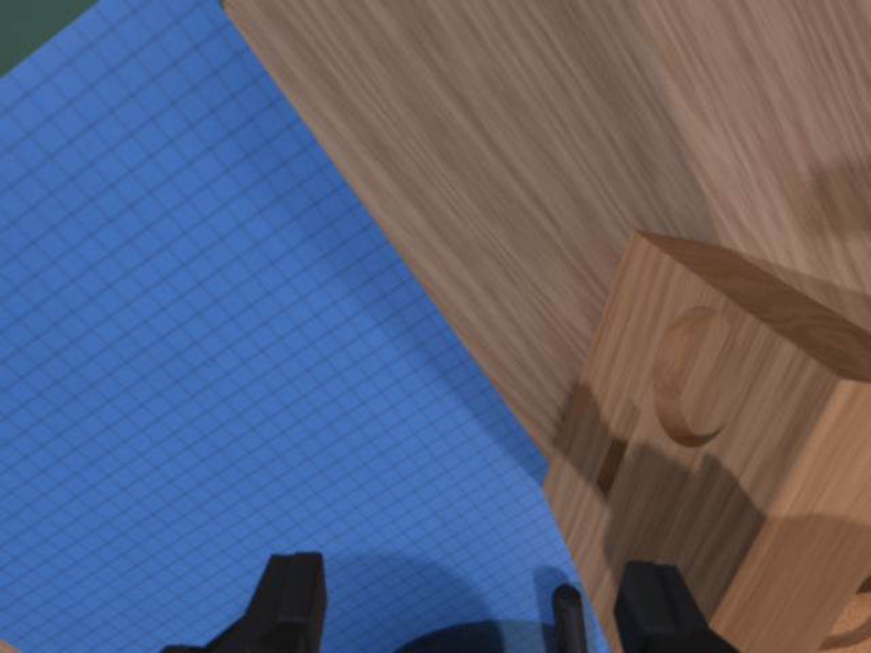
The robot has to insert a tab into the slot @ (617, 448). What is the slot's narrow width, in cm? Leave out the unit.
1.1
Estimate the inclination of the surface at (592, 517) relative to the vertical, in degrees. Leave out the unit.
0
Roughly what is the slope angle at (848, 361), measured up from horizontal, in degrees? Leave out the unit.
90
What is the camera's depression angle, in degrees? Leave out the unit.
63
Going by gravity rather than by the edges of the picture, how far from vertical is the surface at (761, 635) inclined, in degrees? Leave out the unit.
90
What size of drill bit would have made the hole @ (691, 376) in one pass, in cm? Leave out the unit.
4.8
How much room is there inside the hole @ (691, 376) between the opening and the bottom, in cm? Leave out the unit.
1.2
